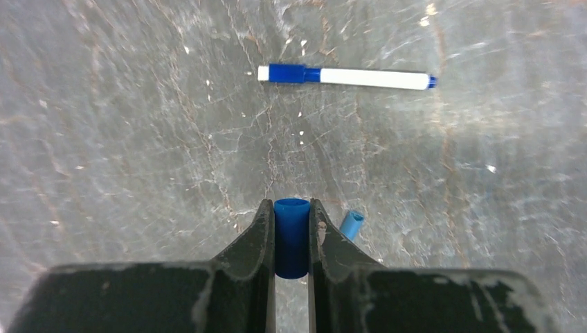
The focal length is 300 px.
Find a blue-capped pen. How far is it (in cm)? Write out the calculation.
Position in the image: (280, 73)
Edge pixels: (258, 72), (436, 81)
Span in the image = √((436 - 258)² + (81 - 72)²) = 178 px
Real span ≈ 11.2 cm
Distance = focal length · real span / span in the image = 300 · 11.2 / 178 = 18.9 cm
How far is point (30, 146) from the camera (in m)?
0.269
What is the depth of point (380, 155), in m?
0.213
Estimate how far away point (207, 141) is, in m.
0.234
